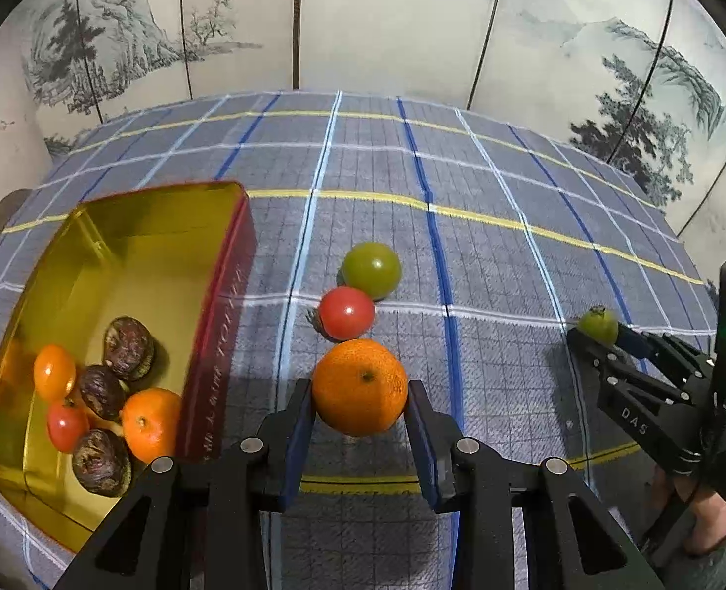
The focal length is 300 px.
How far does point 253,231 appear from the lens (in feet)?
0.681

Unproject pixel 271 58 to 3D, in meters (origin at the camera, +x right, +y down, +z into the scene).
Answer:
(-0.255, -0.676, 0.640)

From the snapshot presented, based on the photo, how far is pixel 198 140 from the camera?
320mm

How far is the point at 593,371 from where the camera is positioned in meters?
0.181

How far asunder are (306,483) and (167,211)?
0.214m

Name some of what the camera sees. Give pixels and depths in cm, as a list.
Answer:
- tin (219,290): 14.1 cm

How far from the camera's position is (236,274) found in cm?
17.2

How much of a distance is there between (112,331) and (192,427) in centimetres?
8.7

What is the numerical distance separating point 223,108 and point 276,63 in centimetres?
43.7

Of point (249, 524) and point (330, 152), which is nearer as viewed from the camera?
point (249, 524)

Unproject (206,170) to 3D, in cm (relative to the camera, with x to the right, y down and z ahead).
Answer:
(-16.7, -13.6, 27.6)

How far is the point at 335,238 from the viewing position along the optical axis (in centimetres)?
22.7

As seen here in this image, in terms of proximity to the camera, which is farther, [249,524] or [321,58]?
[321,58]

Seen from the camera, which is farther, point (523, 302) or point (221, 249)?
point (523, 302)

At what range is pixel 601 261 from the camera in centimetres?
26.1

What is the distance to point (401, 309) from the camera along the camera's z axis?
0.196 metres

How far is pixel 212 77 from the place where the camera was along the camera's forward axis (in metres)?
0.728

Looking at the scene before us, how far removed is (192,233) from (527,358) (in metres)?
0.270
